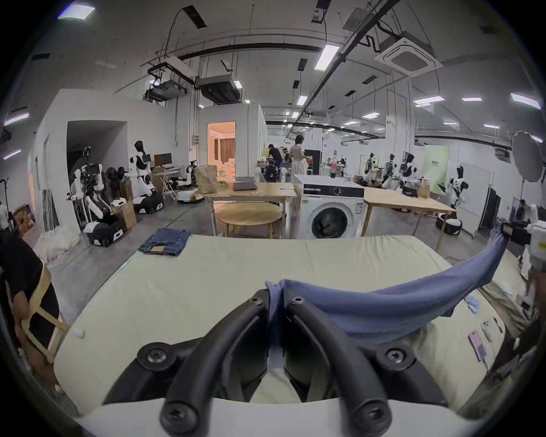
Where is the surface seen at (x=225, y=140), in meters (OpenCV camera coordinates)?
(-2.050, -3.339, 6.207)

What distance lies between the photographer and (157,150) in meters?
4.055

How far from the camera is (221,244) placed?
2.925 feet

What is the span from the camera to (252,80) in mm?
5957

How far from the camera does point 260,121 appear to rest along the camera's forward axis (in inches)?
225.61

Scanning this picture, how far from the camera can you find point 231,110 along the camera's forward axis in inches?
199.16

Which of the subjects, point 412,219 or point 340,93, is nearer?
point 412,219

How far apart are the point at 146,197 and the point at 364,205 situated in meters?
3.747

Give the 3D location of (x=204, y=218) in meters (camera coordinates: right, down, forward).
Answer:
(-1.229, -0.012, 2.727)

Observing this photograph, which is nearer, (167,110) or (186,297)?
(186,297)

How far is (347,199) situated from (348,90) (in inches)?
357.95

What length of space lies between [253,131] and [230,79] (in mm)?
2196

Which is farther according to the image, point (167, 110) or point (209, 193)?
point (167, 110)

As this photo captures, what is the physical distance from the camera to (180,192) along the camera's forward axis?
132.27 inches

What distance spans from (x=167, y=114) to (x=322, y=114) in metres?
7.152

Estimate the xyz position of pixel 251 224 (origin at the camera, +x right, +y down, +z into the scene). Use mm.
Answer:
(-206, 55, 1507)

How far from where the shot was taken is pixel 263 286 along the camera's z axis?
0.606 metres

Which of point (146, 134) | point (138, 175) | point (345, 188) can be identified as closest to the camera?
point (345, 188)

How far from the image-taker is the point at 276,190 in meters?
1.497

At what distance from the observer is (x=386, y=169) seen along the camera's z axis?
14.747 feet

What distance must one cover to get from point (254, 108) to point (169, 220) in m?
5.001

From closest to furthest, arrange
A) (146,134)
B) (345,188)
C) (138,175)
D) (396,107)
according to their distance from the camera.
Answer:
(345,188)
(138,175)
(146,134)
(396,107)

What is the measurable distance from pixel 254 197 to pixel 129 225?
2457 mm
